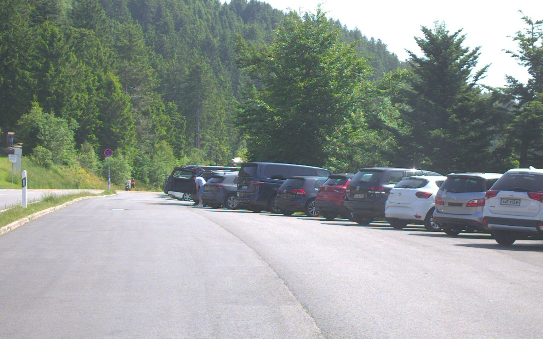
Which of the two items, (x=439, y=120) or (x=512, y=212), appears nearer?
(x=512, y=212)

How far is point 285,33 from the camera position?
5277cm

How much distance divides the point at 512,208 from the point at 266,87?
3718cm

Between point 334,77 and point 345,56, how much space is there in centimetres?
109

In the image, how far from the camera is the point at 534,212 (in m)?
21.8

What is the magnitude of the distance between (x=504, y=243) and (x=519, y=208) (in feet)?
4.22

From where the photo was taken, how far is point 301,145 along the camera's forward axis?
5015 cm

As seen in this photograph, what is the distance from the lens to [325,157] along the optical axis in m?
50.8

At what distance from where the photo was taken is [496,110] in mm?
41813

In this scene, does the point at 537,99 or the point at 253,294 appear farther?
the point at 537,99

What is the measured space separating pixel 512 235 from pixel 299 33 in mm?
29579

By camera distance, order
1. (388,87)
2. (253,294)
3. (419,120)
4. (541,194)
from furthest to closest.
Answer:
(388,87) > (419,120) > (541,194) > (253,294)

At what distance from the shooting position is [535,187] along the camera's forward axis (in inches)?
861

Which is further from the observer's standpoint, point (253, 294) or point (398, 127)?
point (398, 127)

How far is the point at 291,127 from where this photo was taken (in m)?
49.5

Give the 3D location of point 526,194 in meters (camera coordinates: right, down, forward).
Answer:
(5.21, 0.51, 21.91)

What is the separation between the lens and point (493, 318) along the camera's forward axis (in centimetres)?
1087

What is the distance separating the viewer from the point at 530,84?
138 ft

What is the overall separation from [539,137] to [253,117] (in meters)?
21.8

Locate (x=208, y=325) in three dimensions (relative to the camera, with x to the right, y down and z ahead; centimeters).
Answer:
(-59, 144, 1001)

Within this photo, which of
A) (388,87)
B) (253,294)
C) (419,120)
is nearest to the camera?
(253,294)

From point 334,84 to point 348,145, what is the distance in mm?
4105

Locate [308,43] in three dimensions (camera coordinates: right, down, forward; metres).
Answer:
(1.71, -5.86, 50.38)
